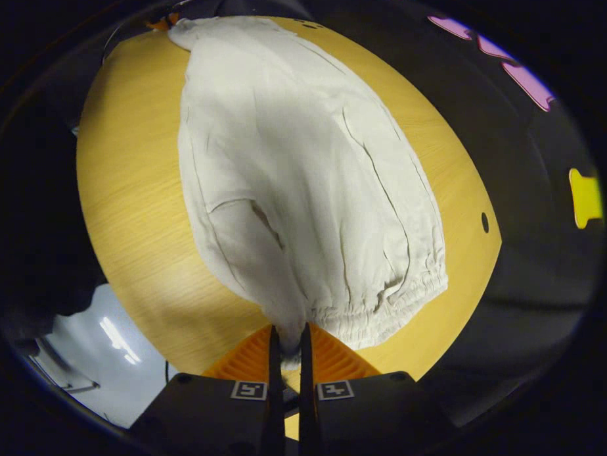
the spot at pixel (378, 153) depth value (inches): 9
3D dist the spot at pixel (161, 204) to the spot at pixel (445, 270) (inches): 14
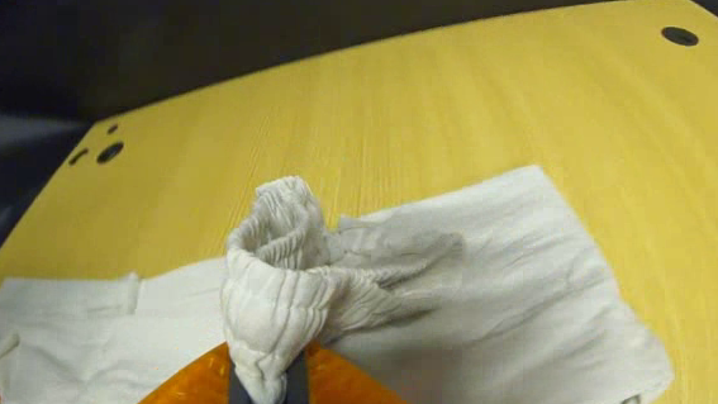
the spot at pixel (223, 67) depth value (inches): 20
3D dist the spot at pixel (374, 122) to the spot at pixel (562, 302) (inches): 10
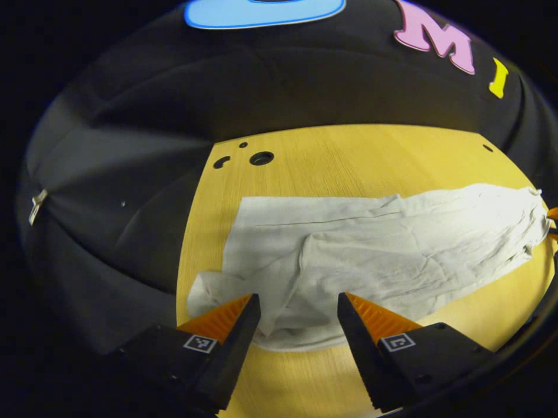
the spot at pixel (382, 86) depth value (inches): 12
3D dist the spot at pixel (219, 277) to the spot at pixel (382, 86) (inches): 21
